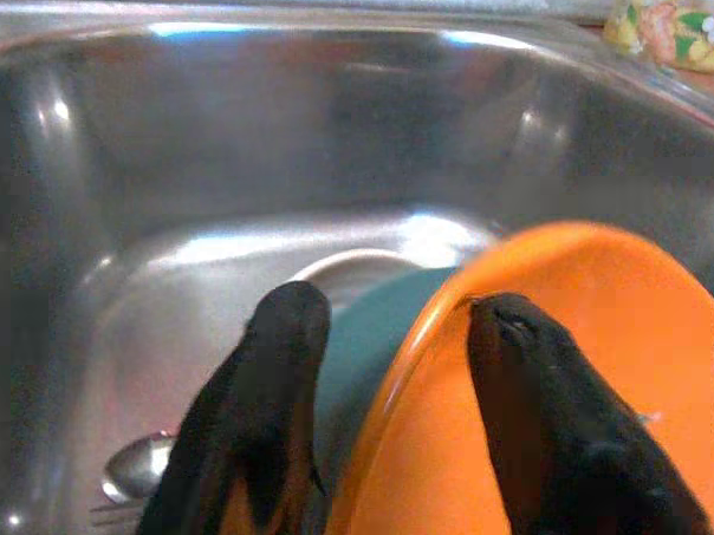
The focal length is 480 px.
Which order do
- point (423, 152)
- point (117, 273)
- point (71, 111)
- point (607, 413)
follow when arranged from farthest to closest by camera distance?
point (423, 152) > point (117, 273) > point (71, 111) > point (607, 413)

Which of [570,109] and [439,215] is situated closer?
[570,109]

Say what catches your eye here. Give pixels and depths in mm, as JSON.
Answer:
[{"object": "spoon", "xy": [137, 467], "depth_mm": 219}]

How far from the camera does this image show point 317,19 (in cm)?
28.2

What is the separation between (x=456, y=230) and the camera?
1.137 feet

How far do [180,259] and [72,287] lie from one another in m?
0.063

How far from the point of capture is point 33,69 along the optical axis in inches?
8.56

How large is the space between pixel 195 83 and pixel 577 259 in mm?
224

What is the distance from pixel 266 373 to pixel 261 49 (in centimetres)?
24.7

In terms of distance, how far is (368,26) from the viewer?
0.281 meters

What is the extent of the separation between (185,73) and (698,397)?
284mm

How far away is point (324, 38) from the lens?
27.5 cm

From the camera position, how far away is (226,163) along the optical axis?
296mm

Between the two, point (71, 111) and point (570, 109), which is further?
point (570, 109)

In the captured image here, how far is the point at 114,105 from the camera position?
24.6cm

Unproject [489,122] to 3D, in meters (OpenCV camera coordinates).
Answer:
(0.087, -0.095, 0.313)

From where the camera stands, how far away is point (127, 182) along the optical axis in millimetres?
266

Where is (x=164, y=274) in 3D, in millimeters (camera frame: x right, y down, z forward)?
(-118, 4, 293)
